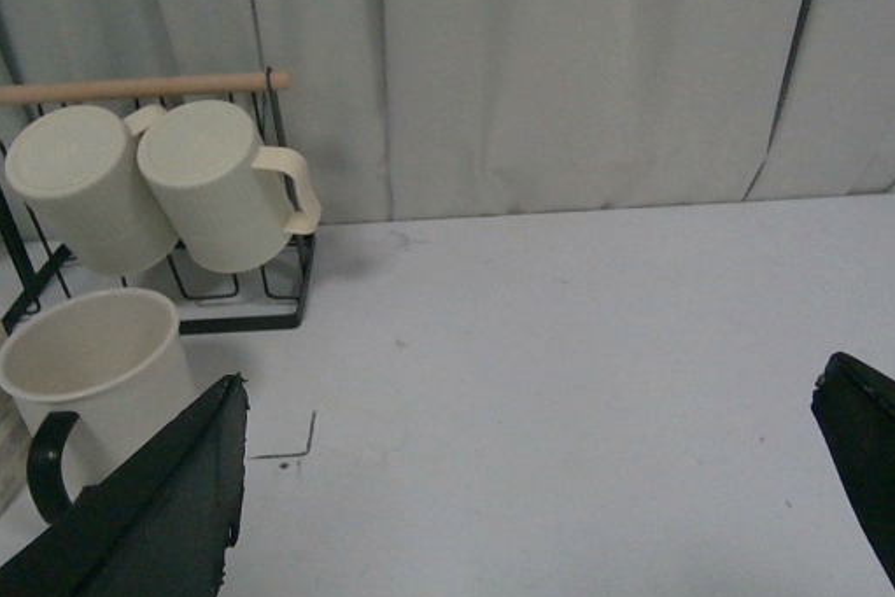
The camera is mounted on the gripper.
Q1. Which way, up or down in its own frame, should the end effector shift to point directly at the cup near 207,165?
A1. It's down in the gripper's frame.

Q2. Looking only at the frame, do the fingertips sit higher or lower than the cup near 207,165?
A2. The fingertips are lower in the frame.

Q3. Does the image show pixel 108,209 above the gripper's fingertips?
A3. Yes.

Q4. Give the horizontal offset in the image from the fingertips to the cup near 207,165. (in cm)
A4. Looks like 15.5 centimetres to the left.

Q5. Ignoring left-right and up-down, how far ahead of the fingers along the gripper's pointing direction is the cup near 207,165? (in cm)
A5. Approximately 30.7 centimetres.

